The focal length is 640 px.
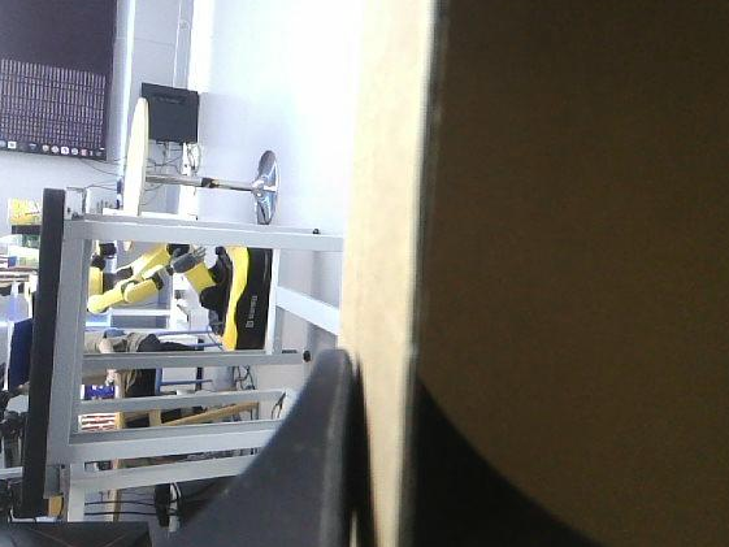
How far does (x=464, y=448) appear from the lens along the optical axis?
82 millimetres

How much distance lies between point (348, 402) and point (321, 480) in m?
0.022

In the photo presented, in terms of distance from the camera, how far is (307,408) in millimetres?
95

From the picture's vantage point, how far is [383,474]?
8.5 centimetres

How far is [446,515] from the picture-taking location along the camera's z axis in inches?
2.72

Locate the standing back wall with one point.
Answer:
(389, 143)

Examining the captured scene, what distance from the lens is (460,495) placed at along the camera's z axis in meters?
0.073

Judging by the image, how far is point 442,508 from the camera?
7.0 centimetres

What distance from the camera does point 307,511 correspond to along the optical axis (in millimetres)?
71

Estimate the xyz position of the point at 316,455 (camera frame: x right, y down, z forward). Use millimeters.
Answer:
(-6, 23, 83)

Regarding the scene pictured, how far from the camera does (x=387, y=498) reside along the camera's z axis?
80mm

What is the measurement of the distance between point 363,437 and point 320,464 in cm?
2.0

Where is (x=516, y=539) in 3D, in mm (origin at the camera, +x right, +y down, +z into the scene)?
(15, 25, 64)
